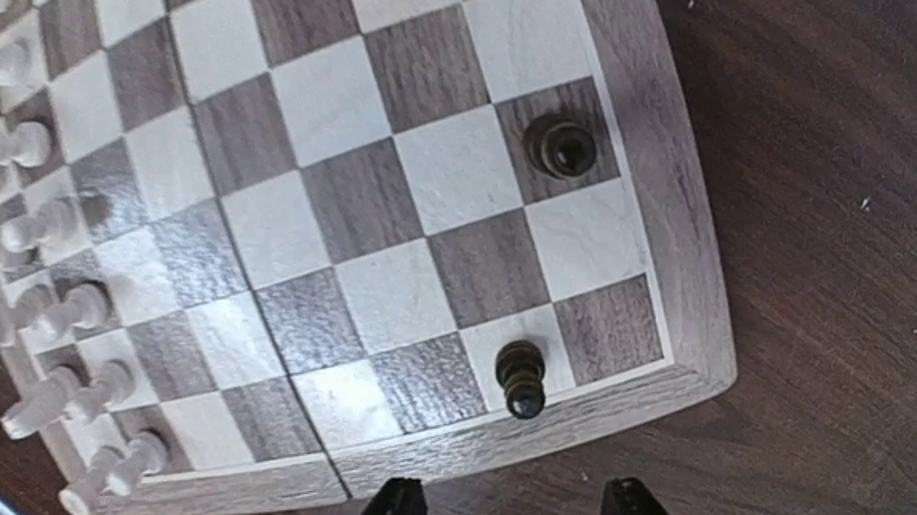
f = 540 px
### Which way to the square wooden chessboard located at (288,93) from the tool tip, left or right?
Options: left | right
left

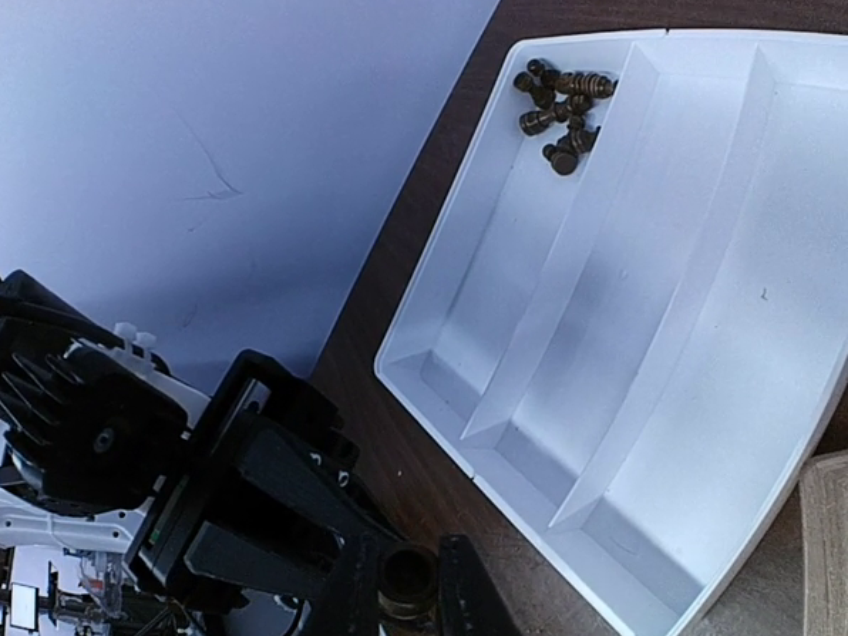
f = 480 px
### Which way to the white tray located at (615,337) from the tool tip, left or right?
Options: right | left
right

